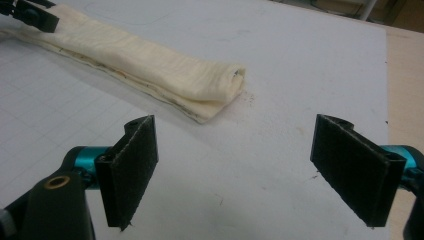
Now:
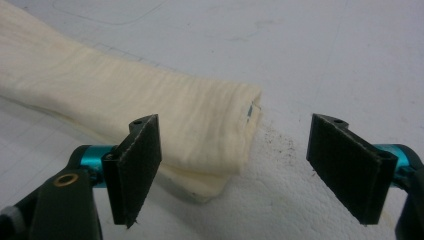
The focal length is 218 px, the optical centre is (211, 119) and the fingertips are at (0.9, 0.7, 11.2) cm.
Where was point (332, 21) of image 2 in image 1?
[290, 34]
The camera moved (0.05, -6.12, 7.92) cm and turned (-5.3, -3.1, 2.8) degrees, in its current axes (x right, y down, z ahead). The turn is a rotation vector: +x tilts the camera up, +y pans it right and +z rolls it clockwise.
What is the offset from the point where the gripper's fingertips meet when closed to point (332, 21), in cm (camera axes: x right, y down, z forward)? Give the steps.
Same point in image 1: (290, 34)
Lens distortion: small
Without the rotation = (290, 34) rotated by (5.3, 3.1, -2.8) degrees = (302, 3)
Disparity in x = 302 - 332 = -30 px
Pixels from centre = 302 - 211 = 91 px
Depth = (focal length · move right - pixels from centre · move ahead) / disparity = (218 · 0.05 - 91 · 7.92) / (-30) = (10.9 - 720.72) / (-30) = -709.82 / (-30) = 23.7 cm
Right of the camera ≈ 13.3 cm
Down from the camera ≈ -10.8 cm
From the fingertips = (right, down, depth) - fingertips = (13.3, -10.8, 23.7) - (0.9, 0.7, 11.2) = (12.4, -11.5, 12.5) cm
Between the fingers? no
